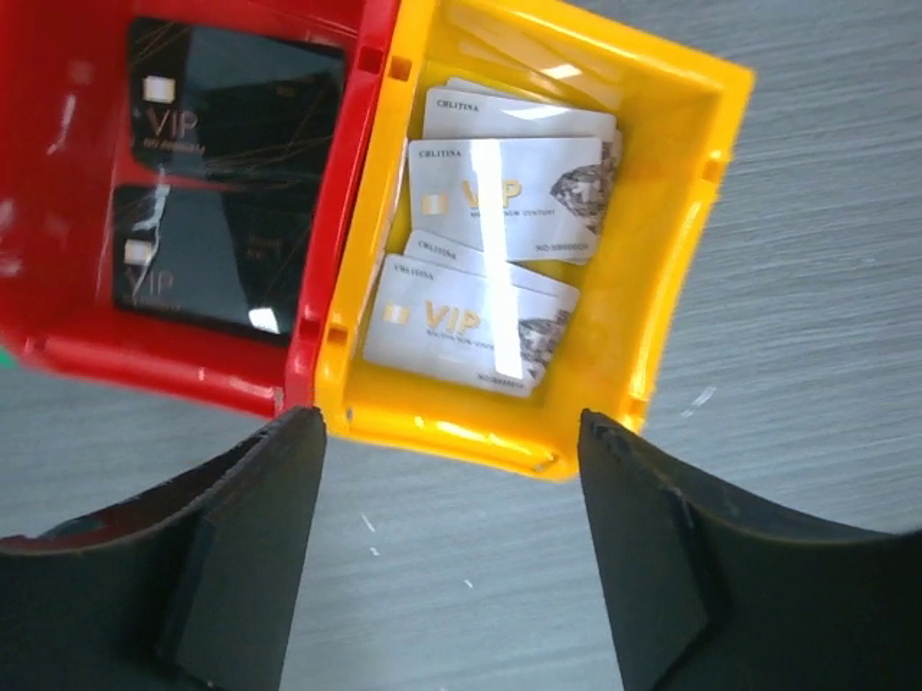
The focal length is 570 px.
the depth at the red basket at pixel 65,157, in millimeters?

213 mm

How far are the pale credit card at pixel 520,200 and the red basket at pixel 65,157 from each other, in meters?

0.182 m

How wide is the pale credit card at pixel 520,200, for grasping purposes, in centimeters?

5.2 cm

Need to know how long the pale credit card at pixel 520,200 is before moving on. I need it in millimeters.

87 mm

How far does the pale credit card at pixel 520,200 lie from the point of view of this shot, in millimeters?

254 mm

